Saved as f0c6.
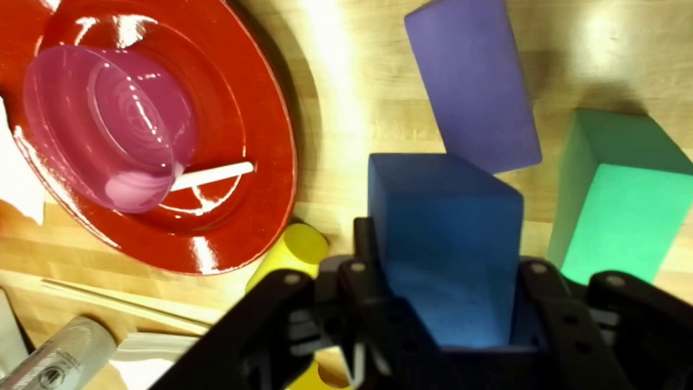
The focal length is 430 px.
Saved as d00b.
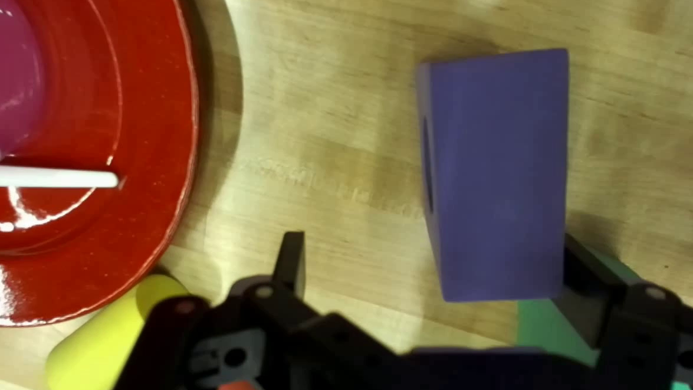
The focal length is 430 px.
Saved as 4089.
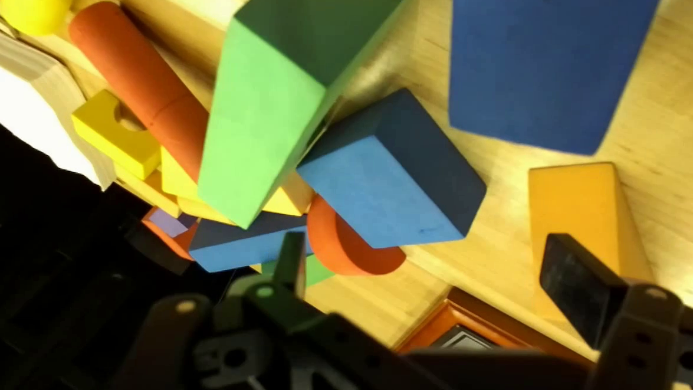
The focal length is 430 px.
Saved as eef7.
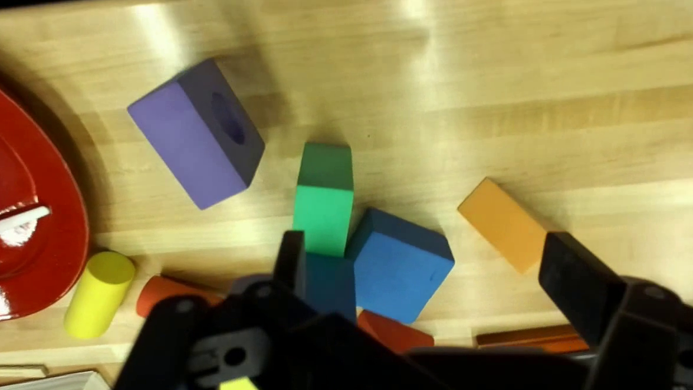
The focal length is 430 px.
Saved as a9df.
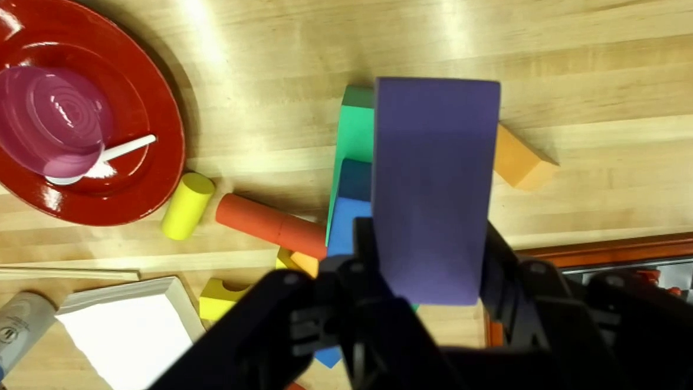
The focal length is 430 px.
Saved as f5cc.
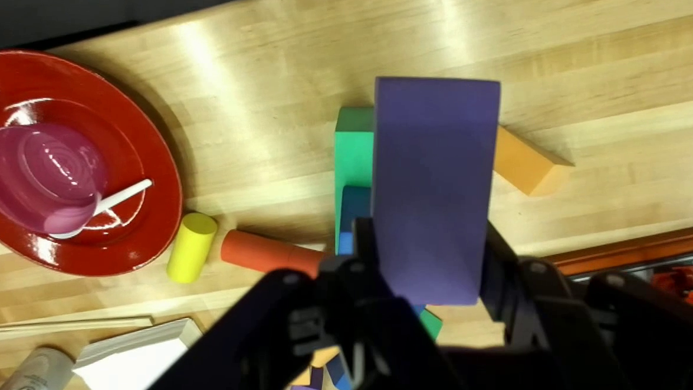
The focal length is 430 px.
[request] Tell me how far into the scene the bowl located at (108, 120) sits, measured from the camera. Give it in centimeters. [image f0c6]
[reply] 33.4 centimetres
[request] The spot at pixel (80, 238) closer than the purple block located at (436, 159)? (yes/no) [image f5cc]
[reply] no
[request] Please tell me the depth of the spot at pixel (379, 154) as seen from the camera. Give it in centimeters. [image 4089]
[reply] 20.5 centimetres
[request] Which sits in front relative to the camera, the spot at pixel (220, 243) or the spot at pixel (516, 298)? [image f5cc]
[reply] the spot at pixel (516, 298)
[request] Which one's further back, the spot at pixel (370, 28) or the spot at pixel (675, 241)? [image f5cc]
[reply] the spot at pixel (675, 241)
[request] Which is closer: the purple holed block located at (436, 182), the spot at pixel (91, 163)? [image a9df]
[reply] the purple holed block located at (436, 182)
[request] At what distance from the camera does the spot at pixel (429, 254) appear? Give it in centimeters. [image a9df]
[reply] 14.3 centimetres
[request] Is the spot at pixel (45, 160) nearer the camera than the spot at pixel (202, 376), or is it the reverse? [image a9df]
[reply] the spot at pixel (202, 376)
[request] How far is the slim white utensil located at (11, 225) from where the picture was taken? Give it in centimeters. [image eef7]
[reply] 35.1 centimetres
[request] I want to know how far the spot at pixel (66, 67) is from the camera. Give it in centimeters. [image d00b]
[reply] 20.7 centimetres
